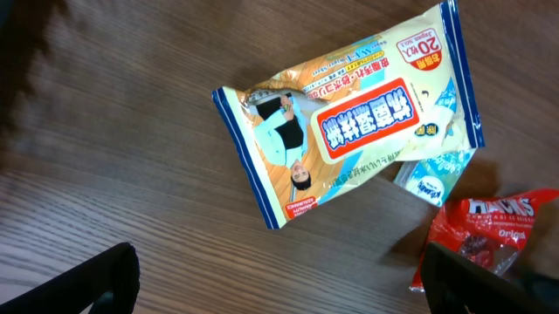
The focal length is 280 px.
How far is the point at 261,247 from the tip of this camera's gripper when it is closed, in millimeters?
214

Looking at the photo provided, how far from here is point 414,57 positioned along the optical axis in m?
0.237

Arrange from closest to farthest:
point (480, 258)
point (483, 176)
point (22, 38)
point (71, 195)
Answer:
point (22, 38) → point (71, 195) → point (480, 258) → point (483, 176)

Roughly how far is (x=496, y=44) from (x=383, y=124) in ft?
0.535

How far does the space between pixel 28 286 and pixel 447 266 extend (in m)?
0.361

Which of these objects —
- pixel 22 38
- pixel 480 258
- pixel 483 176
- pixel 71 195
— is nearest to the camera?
pixel 22 38

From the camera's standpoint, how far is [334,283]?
0.324 meters

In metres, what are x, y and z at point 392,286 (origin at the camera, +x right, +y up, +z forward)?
(0.135, -0.155, 0.339)

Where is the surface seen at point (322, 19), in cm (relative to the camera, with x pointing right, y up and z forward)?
(3.8, 12.5, 25.5)

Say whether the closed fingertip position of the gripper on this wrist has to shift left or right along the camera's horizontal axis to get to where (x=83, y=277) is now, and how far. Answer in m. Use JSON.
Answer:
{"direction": "left", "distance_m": 0.048}

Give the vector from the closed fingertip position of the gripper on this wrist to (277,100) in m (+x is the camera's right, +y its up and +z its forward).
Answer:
(-0.001, 0.079, 0.132)

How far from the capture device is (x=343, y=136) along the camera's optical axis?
249 mm

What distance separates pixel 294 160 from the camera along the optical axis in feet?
0.787

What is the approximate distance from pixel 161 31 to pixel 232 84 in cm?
7.2

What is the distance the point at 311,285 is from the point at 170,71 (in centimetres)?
26.7

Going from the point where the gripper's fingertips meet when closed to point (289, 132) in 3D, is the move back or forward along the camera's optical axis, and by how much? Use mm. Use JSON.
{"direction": "forward", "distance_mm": 138}

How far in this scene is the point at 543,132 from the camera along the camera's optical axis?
32.0 cm

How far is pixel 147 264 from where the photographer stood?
11.20 inches

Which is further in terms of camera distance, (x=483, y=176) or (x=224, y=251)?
(x=483, y=176)

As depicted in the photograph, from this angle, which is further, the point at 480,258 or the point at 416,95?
the point at 480,258

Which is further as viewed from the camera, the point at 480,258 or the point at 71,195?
the point at 480,258

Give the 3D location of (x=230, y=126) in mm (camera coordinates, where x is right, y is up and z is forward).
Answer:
(-41, 25, 235)

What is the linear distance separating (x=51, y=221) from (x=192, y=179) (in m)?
0.134

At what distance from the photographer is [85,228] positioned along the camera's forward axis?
26.6cm

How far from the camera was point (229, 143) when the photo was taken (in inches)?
10.55

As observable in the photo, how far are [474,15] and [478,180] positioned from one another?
6.96 inches

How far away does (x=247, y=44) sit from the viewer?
25.0 cm
